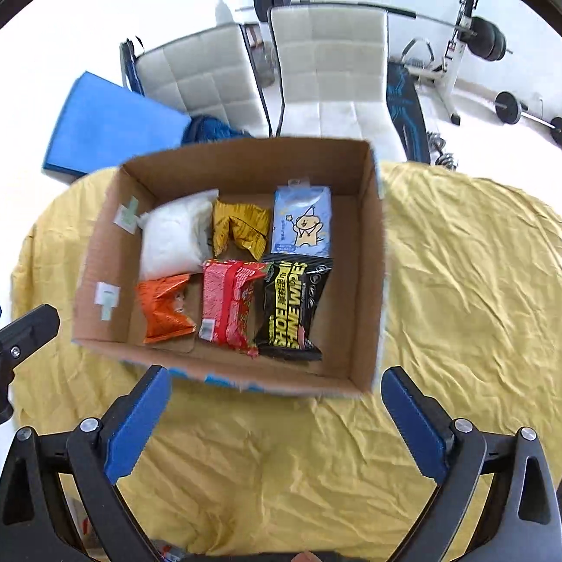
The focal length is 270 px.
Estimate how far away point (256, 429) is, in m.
0.292
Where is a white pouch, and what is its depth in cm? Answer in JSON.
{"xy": [176, 242], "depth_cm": 30.0}
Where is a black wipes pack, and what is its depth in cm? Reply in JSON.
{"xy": [292, 307], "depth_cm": 27.8}
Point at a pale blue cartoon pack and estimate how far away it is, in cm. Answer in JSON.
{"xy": [303, 221], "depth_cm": 29.2}
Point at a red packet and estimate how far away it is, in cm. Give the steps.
Position in the image: (230, 301)
Edges: (228, 347), (235, 261)
Span in pixels = √((235 - 228)² + (347 - 261)²) = 86 px
Real span ≈ 9.6 cm
Distance = focal length × real span / span in pixels = 270 × 9.6 / 86 = 30.1 cm
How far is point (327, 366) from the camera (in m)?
0.292
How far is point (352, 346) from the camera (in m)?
0.291
